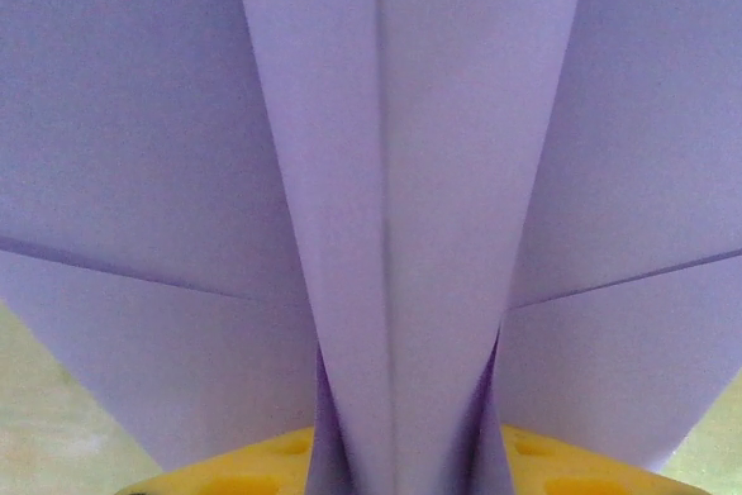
In 3D, how far are the fingertips from the plane at (405, 212)? [cm] -> 5
